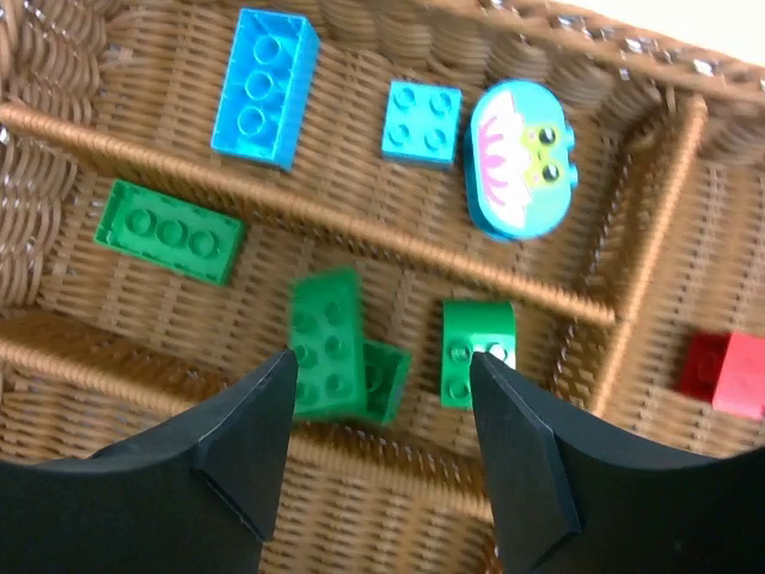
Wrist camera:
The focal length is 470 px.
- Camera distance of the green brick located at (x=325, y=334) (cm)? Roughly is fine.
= 19
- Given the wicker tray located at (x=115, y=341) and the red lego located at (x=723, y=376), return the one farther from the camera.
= wicker tray
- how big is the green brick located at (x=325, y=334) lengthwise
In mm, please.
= 59
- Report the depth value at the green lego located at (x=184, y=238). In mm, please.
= 221
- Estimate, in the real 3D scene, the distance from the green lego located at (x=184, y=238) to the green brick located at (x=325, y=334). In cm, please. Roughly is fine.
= 9
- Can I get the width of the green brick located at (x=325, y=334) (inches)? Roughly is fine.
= 1
